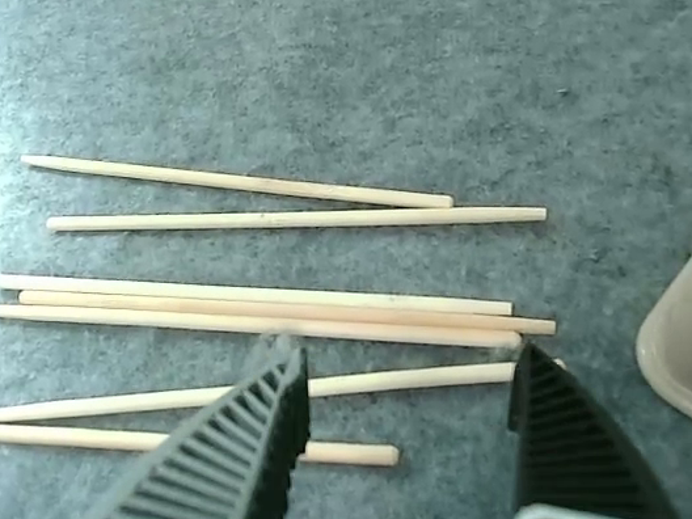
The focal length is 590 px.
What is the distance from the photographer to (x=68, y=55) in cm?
29.6

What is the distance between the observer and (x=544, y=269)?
0.631 feet

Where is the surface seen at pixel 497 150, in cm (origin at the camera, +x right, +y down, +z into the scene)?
(5.7, -4.1, 22.0)

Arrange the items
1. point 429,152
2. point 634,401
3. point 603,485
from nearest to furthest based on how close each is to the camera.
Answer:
point 603,485, point 634,401, point 429,152

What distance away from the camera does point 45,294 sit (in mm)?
220

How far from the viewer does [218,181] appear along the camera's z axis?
232mm

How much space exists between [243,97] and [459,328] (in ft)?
0.471

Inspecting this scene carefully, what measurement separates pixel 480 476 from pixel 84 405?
0.409 ft

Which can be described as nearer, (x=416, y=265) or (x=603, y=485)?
(x=603, y=485)

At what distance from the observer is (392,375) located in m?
0.179

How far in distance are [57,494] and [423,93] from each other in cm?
19.2

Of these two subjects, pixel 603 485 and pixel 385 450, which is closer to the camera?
pixel 603 485

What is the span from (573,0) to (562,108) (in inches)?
2.45

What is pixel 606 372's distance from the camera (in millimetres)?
172

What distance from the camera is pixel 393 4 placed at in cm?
27.2

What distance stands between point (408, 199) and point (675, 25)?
0.135 metres

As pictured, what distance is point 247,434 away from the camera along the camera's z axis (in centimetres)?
10.0

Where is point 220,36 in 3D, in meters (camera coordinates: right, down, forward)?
(-0.059, -0.106, 0.283)

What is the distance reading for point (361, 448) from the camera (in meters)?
0.171

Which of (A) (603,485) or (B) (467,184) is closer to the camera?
(A) (603,485)

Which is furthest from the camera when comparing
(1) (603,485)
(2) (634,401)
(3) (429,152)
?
(3) (429,152)

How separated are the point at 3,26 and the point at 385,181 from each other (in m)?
0.238

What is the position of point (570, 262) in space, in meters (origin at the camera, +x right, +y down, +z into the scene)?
(0.074, 0.001, 0.192)
